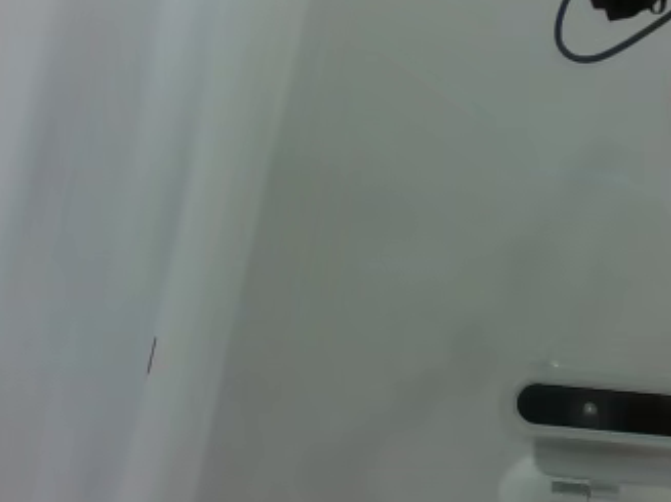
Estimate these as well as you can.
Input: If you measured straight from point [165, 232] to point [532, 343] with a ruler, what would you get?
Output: 54.9 centimetres.
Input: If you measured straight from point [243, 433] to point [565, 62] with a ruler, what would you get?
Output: 61.3 centimetres.
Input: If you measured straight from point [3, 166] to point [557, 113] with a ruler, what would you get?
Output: 86.5 centimetres.
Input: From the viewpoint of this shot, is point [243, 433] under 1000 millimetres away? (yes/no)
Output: No.
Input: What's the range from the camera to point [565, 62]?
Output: 155.9 centimetres.
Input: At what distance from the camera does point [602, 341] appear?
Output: 156.5 centimetres.
